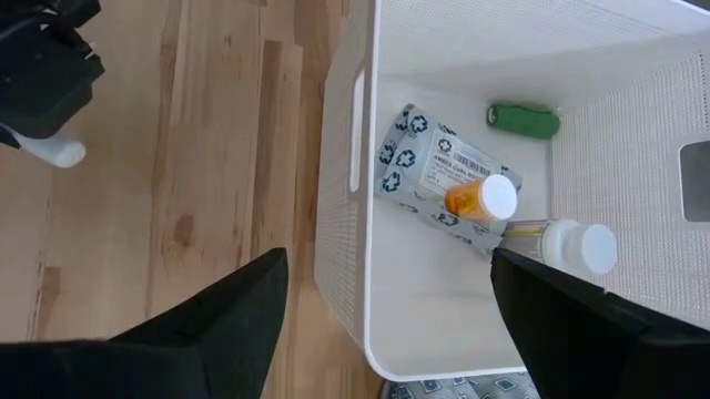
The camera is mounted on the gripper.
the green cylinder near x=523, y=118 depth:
487 mm
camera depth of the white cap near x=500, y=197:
352 mm
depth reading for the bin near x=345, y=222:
252 mm
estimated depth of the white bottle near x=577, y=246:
362 mm
